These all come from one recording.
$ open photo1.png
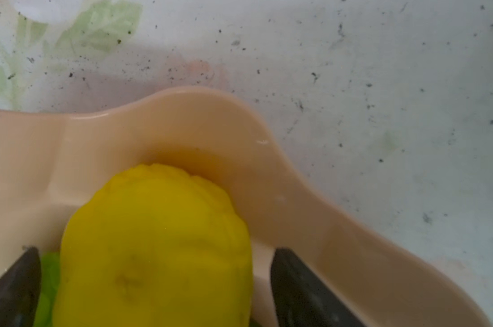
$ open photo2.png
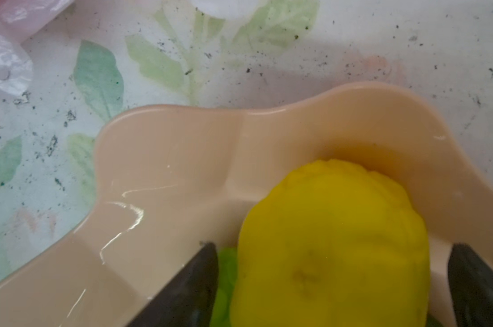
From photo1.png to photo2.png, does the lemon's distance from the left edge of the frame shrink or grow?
Grow

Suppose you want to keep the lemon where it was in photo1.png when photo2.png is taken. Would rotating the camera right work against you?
No

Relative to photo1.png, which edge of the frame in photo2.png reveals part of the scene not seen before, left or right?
Left

